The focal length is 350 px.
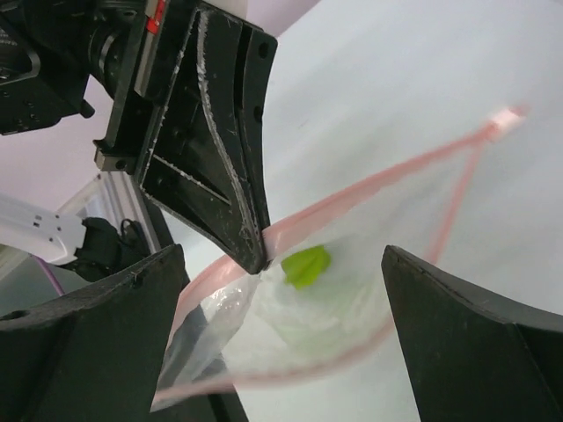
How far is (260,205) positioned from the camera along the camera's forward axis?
0.585ft

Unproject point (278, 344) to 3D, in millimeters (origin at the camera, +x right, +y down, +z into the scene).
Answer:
(-5, 187, 471)

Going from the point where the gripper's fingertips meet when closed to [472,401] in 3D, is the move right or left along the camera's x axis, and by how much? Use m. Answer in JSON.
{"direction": "right", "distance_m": 0.046}

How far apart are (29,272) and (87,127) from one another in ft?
1.150

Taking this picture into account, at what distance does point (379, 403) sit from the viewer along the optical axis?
0.390 metres

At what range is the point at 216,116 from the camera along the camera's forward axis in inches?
6.58

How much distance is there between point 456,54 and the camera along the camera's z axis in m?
0.530

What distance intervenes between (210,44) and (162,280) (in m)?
0.109

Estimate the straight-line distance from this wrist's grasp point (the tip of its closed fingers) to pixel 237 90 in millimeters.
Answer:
82

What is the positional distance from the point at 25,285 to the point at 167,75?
80.1cm

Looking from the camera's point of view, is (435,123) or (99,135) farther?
(99,135)

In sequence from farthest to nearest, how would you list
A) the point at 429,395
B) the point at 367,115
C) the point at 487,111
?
1. the point at 367,115
2. the point at 487,111
3. the point at 429,395

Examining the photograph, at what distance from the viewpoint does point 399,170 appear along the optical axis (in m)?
0.494

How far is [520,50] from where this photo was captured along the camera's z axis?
0.490 m

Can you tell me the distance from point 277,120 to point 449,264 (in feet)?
1.260

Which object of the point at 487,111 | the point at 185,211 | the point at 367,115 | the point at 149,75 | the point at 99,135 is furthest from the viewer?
the point at 99,135

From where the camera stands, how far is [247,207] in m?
0.175

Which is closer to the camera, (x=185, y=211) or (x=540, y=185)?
(x=185, y=211)

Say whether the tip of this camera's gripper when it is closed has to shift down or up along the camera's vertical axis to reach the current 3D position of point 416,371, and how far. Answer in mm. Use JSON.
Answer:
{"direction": "down", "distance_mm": 37}

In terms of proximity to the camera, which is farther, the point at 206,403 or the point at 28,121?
the point at 206,403

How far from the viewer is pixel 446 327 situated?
0.090 metres

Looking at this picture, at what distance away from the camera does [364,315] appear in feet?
1.433

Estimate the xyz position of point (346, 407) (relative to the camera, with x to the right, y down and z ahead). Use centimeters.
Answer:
(7.7, 23.8, 40.4)

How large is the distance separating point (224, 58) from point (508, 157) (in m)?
0.426

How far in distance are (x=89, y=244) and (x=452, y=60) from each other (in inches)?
24.73

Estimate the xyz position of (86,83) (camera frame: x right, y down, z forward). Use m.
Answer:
(-0.135, -0.087, 0.235)

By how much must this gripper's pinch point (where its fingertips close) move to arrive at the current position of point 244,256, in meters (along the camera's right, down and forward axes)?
(-0.019, 0.008, 0.031)
